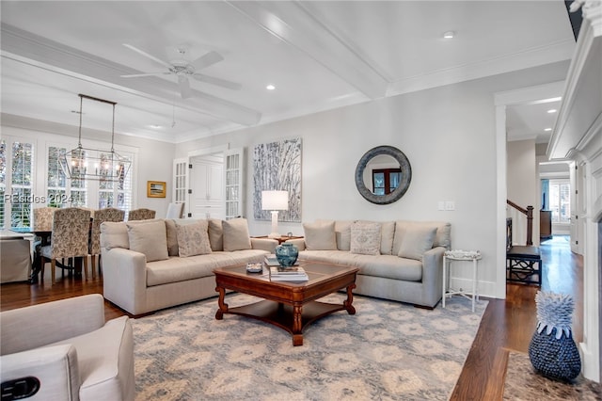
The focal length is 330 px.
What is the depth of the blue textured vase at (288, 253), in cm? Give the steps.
Endpoints: (286, 242), (286, 267)
True span ≈ 23.5 cm
Span in the image = 267 - 242 = 25 px
Distance from the camera = focal length × true span / span in the image = 330 × 23.5 / 25 = 310.2 cm
